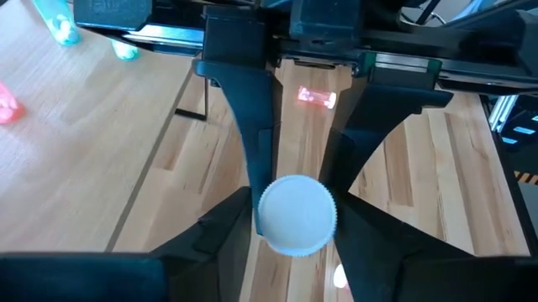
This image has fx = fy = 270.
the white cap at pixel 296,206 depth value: 9.0 cm.
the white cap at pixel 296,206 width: 2.5 cm.
